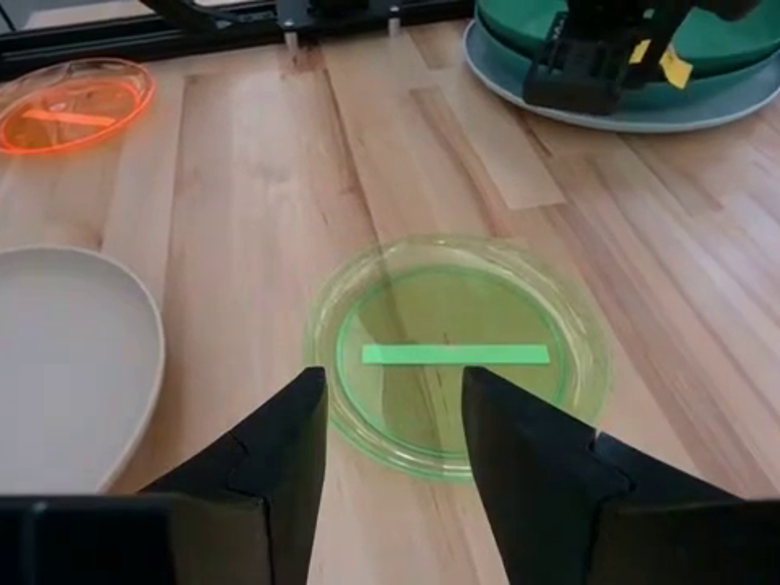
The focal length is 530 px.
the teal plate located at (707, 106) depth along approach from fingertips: 31.7 cm
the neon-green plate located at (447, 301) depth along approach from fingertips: 18.7 cm
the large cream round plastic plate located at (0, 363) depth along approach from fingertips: 16.2 cm
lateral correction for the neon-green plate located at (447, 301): Right
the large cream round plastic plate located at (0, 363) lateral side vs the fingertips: Left
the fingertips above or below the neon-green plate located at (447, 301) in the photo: Below
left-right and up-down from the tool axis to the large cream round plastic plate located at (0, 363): Left by 20.5 cm, down by 8.0 cm
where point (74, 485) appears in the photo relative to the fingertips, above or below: Below
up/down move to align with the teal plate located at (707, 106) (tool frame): Up by 5.1 cm
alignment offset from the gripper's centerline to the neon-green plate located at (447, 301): Right by 4.3 cm, down by 5.3 cm
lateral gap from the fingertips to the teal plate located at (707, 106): Right by 25.1 cm
